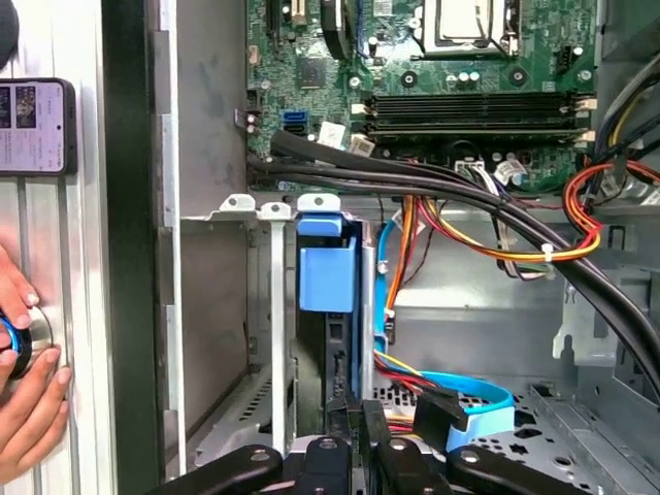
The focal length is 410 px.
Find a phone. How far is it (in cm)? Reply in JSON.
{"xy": [37, 107], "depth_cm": 33.3}
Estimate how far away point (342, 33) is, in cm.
24.3
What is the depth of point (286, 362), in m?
0.177
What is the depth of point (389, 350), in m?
0.322
